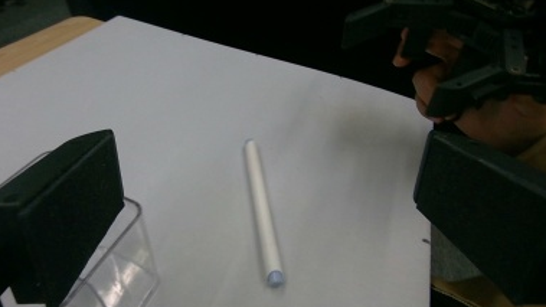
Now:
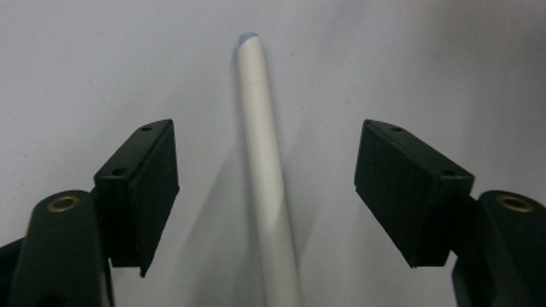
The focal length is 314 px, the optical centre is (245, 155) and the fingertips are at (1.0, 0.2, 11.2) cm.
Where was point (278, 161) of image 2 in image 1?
[266, 195]
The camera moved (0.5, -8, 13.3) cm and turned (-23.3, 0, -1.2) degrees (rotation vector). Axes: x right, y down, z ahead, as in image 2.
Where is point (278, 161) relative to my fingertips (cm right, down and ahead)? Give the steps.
Match in image 1: (266, 195)
Lens distortion: small
Without the rotation = (266, 195) rotated by (23.3, 0, 1.2) degrees = (267, 65)
Shift in y = 65 - 161 = -96 px
Pixels from centre = 65 - 155 = -90 px
Depth = (focal length * move down - pixels from centre * move ahead) / shift = (314 * (-8) - (-90) * 13.3) / (-96) = (-2512 - (-1197)) / (-96) = -1315 / (-96) = 13.7 cm
Right of the camera = (x - centre x) * depth / focal length = (278 - 245) * 13.7 / 314 = 1.4 cm
Down from the camera = (y - centre y) * depth / focal length = (161 - 155) * 13.7 / 314 = 0.3 cm
From the fingertips = (right, down, depth) - fingertips = (1.4, 0.3, 13.7) - (1.0, 0.2, 11.2) = (0.4, 0.1, 2.5) cm
Between the fingers? no
